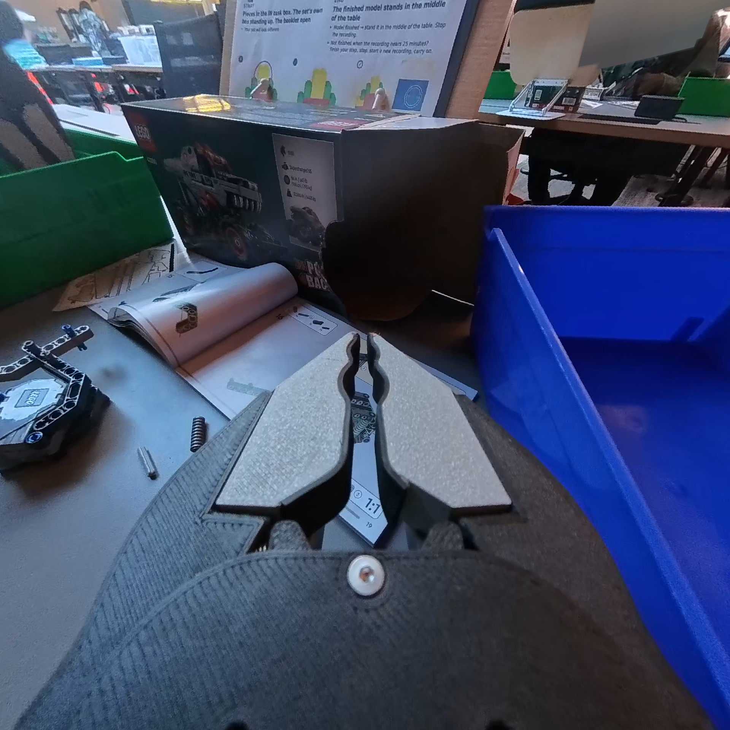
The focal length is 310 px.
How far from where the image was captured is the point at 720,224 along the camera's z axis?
0.644 feet

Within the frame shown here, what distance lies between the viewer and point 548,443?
122 mm

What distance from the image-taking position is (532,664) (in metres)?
0.04

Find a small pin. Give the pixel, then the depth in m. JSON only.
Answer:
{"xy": [148, 462], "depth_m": 0.187}

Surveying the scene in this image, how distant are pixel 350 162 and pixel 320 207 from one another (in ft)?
0.13

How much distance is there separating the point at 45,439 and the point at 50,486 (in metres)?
0.03

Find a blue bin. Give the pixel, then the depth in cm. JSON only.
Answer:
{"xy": [592, 355], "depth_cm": 24.8}

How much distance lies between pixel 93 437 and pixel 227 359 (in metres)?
0.10

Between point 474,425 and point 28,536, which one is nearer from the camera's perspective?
point 474,425

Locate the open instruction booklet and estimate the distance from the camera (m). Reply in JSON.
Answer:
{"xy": [237, 328], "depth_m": 0.263}

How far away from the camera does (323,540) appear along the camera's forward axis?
0.16m

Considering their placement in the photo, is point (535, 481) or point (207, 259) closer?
point (535, 481)

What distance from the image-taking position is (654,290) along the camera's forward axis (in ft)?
0.75

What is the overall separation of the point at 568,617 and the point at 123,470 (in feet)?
0.75

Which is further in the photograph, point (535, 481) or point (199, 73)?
point (199, 73)

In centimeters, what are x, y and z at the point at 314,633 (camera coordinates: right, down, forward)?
(-0.7, 3.8, 4.3)

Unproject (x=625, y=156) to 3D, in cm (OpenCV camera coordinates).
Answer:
(97.7, -78.1, 115.0)

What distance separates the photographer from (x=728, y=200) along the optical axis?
3.955 ft

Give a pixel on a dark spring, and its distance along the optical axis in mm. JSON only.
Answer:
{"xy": [197, 429], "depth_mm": 200}

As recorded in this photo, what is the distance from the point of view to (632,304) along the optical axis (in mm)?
237

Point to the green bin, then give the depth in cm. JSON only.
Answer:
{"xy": [79, 221], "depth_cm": 32.2}

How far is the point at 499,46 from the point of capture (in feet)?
0.82
